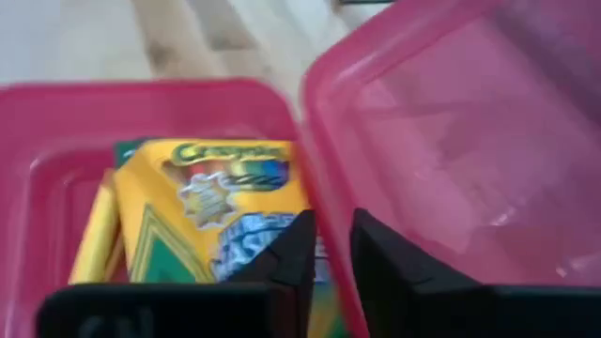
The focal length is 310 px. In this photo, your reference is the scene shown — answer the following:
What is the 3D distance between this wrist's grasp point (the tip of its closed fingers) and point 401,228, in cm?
10.1

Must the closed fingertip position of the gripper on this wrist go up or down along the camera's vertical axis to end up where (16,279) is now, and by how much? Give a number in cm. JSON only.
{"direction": "down", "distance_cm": 3.0}

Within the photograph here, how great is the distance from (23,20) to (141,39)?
8.1 centimetres

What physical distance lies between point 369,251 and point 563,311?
45 mm

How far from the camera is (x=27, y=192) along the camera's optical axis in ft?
0.51

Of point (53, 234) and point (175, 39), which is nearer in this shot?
point (53, 234)

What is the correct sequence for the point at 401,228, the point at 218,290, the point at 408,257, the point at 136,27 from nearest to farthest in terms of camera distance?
1. the point at 218,290
2. the point at 408,257
3. the point at 401,228
4. the point at 136,27

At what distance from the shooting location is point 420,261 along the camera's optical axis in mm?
67

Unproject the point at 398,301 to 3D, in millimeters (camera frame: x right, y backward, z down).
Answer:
(20, -62, 27)

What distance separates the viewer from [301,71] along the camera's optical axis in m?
0.27

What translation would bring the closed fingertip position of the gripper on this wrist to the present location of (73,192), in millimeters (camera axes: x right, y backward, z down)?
(-135, -55, -6)

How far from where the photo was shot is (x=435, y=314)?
48mm

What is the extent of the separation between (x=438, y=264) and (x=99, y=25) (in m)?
0.29

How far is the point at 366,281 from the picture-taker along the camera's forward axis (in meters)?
0.08

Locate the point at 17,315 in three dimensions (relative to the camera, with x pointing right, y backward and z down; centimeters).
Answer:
(-12.2, -13.0, 6.2)

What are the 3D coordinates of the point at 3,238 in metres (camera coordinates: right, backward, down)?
(-0.141, -0.143, 0.032)

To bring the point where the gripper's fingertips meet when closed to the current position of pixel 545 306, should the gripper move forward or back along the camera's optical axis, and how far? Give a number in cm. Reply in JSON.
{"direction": "back", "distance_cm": 7.4}

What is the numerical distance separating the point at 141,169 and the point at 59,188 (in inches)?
2.47

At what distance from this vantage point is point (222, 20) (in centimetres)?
28.1

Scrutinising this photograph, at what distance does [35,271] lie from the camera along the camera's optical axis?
0.459ft

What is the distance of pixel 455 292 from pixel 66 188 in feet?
0.64

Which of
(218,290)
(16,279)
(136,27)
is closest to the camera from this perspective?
(218,290)

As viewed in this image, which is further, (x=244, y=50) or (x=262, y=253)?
(x=244, y=50)

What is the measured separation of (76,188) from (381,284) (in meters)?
0.17

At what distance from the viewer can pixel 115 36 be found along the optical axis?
0.781 ft

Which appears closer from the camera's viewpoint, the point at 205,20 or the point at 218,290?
the point at 218,290

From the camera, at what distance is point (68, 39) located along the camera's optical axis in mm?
225
